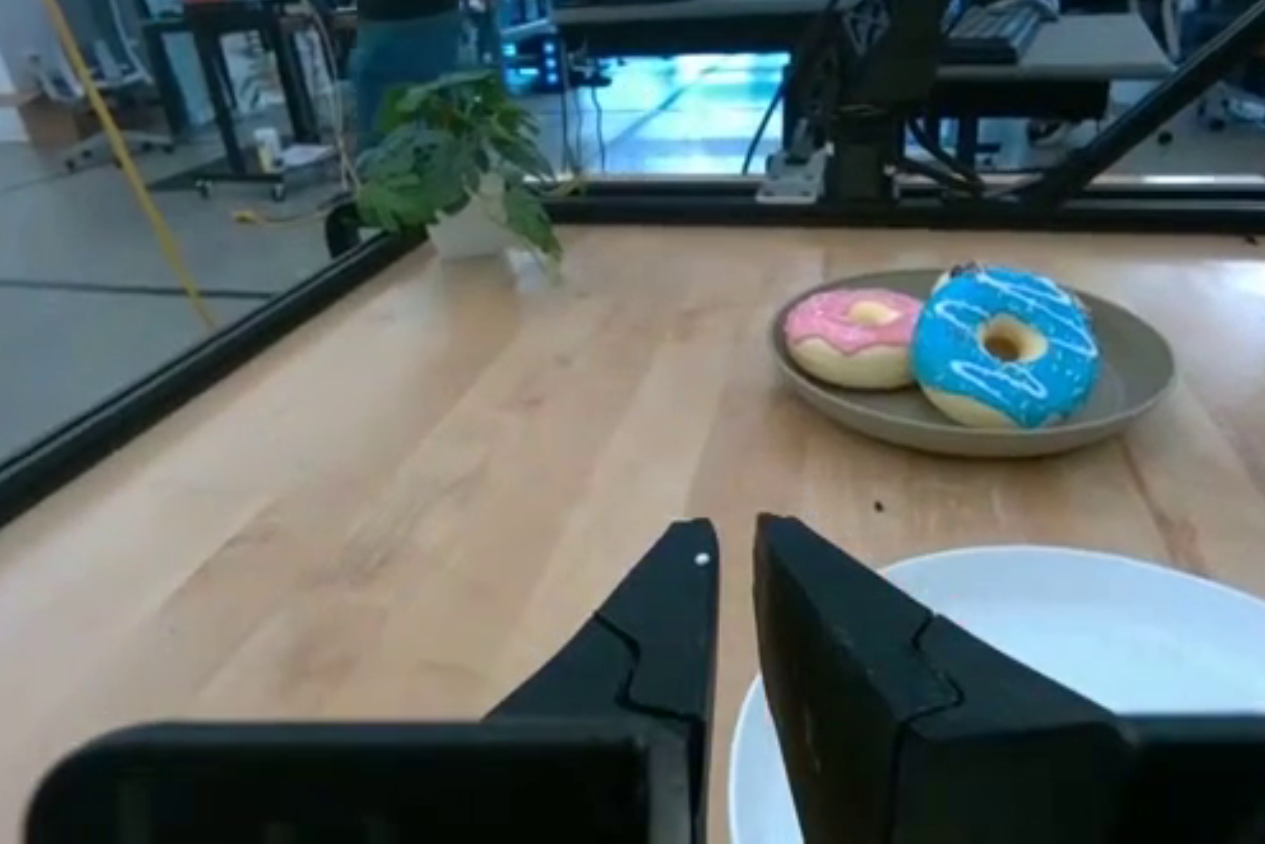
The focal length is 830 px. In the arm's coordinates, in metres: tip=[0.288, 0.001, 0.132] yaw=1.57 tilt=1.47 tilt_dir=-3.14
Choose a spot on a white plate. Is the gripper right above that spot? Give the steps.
White plate: pixel (1103, 654)
Spot straight below the gripper: below the image
Gap right in the image ≈ 0.131 m
Gap up in the image ≈ 0.111 m
Image right, in the arm's axes = (cos(yaw), sin(yaw)) = (cos(1.57), sin(1.57)) = (0.001, 1.000)
Image up, in the arm's axes = (-sin(yaw), cos(yaw)) = (-1.000, 0.001)
Move = gap right * image right + gap up * image up = 0.131 * (0.001, 1.000) + 0.111 * (-1.000, 0.001) = (-0.111, 0.131) m
New position = tip + move = (0.288, 0.001) + (-0.111, 0.131) = (0.177, 0.132) m
Length of the move = sqrt((-0.111)^2 + 0.131^2) = 0.172 m
Lined up (within 0.02 m)? 0.172 >= 0.02, so no
